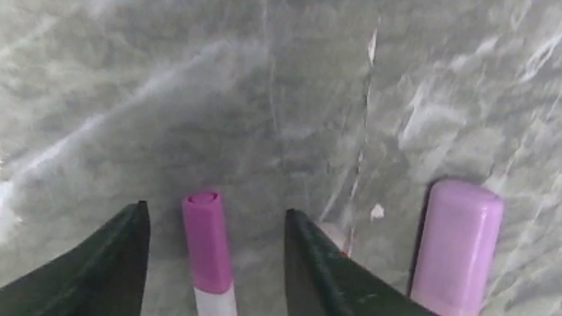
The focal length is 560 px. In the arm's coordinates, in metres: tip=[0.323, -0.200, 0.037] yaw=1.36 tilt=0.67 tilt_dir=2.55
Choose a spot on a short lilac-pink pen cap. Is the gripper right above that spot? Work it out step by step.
Short lilac-pink pen cap: at (202, 208)
Where the gripper would land: (202, 197)
Error right in the image ≈ 0.000 m
Error up in the image ≈ -0.003 m
Image right, in the arm's axes = (cos(yaw), sin(yaw)) = (cos(1.36), sin(1.36)) = (0.209, 0.978)
Image up, in the arm's axes = (-sin(yaw), cos(yaw)) = (-0.978, 0.209)
Move = error right · image right + error up · image up = 0.000 · (0.209, 0.978) + (-0.003) · (-0.978, 0.209) = (0.003, -0.001) m
New position = tip + move = (0.323, -0.200) + (0.003, -0.001) = (0.326, -0.201) m
Length of the move = √(0.003² + (-0.001)²) = 0.003 m
Lined up (within 0.02 m)? 0.003 < 0.02, so yes
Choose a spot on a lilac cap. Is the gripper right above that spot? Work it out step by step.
Lilac cap: at (464, 211)
Where the gripper would land: (202, 197)
Error right in the image ≈ 0.082 m
Error up in the image ≈ -0.008 m
Image right, in the arm's axes = (cos(yaw), sin(yaw)) = (cos(1.36), sin(1.36)) = (0.209, 0.978)
Image up, in the arm's axes = (-sin(yaw), cos(yaw)) = (-0.978, 0.209)
Move = error right · image right + error up · image up = 0.082 · (0.209, 0.978) + (-0.008) · (-0.978, 0.209) = (0.025, 0.079) m
New position = tip + move = (0.323, -0.200) + (0.025, 0.079) = (0.348, -0.121) m
Length of the move = √(0.025² + 0.079²) = 0.083 m
Lined up (within 0.02 m)? 0.083 ≥ 0.02, so no
